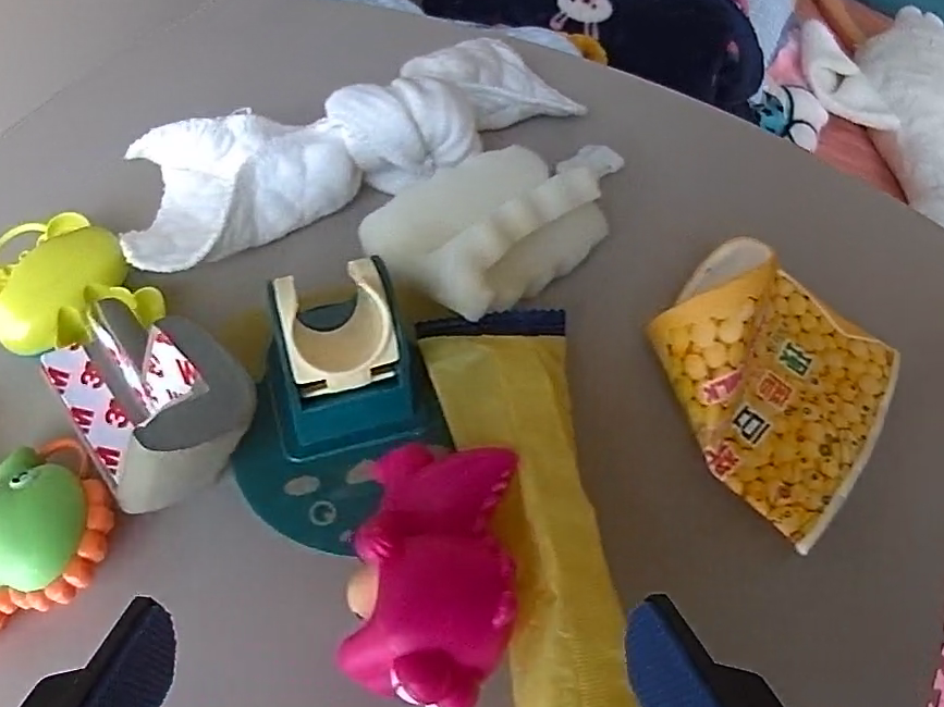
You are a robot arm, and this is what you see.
**If the magenta toy were knocked directly away from the yellow wrapper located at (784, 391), would it slide toward the right or left edge of the picture?**
left

**Tapping the yellow wrapper on its right side as the camera sees it: will that move the yellow wrapper away from the magenta toy?**
no

